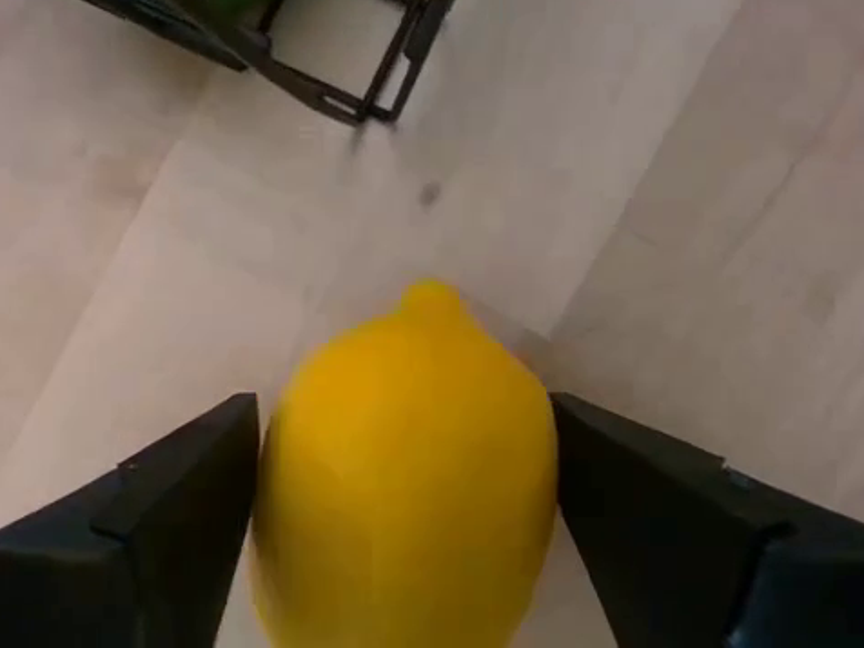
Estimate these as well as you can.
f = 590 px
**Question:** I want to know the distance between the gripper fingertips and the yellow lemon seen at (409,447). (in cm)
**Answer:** Approx. 2.7 cm

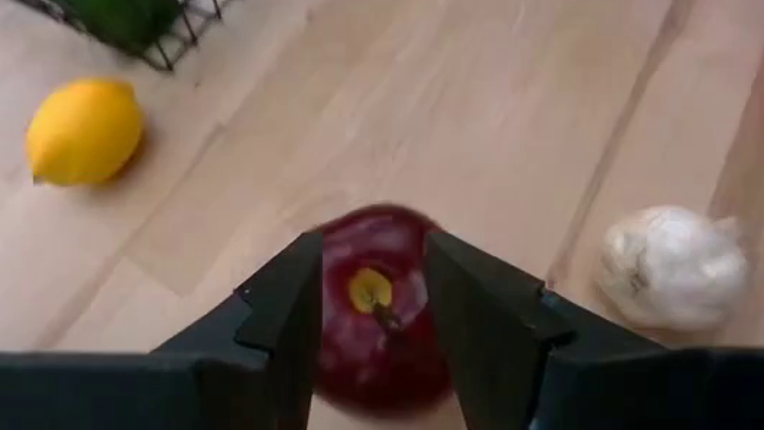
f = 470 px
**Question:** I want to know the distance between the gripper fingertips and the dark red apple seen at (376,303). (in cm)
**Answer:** Approx. 3.5 cm

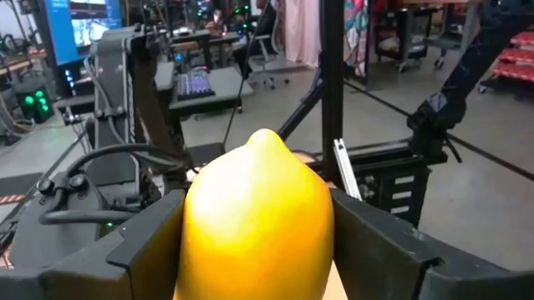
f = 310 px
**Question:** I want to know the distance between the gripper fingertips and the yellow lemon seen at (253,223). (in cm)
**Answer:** Approx. 2.9 cm

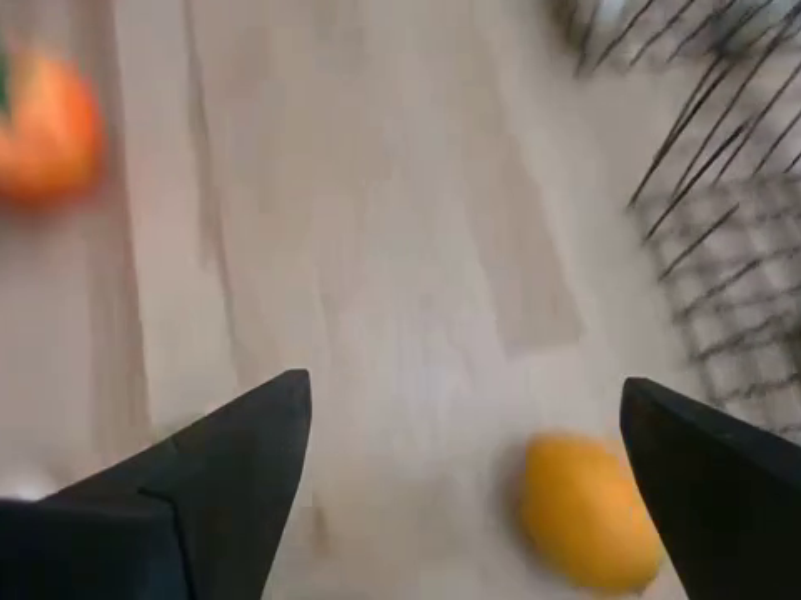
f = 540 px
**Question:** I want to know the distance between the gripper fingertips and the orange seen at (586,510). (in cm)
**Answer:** Approx. 15.4 cm

